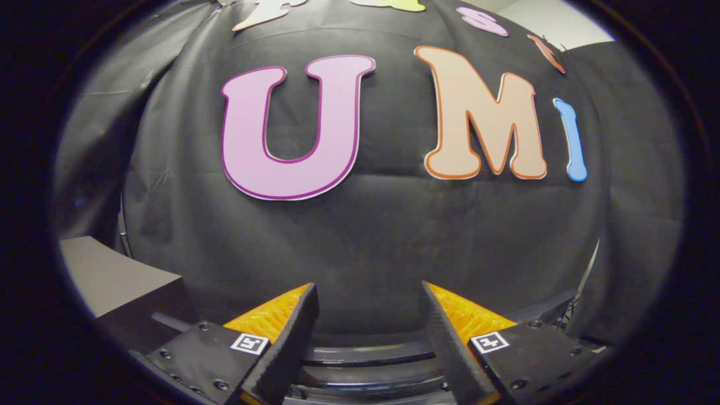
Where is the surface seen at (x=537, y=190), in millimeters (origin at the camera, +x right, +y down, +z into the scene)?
(335, -27, 307)

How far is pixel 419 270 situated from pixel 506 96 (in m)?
0.404

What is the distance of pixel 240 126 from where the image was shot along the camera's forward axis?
11.63 inches

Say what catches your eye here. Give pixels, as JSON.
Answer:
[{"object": "washing machine", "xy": [369, 379]}, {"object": "grey tabletop", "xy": [112, 274]}]

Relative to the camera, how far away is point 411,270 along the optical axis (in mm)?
303

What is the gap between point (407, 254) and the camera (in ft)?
0.992

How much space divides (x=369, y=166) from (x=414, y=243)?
0.143 meters

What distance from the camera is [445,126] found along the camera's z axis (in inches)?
11.70

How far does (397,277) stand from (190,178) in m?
0.407

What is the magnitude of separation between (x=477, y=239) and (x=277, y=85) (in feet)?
1.460

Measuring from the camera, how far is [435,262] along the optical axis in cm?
30.4

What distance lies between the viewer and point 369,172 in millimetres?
300

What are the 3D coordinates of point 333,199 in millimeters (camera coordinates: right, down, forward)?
(-37, -4, 299)

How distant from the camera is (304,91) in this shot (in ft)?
0.982

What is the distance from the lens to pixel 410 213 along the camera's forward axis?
0.302 meters
